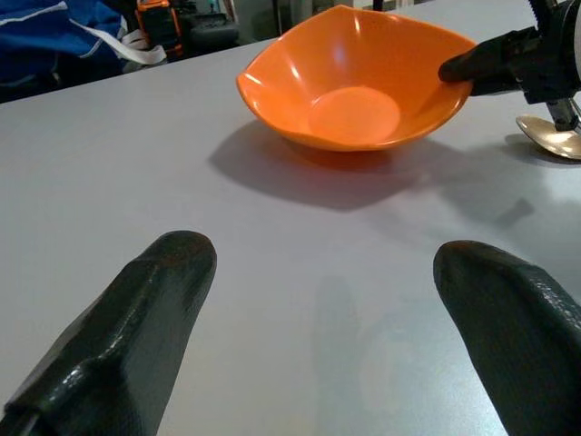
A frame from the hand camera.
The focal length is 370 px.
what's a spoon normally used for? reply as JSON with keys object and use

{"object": "spoon", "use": "scooping, stirring or eating food"}

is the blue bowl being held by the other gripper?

Bowl is orange, not blue, but yes.

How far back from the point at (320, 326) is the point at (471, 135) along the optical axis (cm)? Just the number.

12.7

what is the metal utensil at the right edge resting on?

the pale grey tabletop

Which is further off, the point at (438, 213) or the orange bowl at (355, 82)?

orange bowl at (355, 82)

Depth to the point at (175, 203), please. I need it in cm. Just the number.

29.8

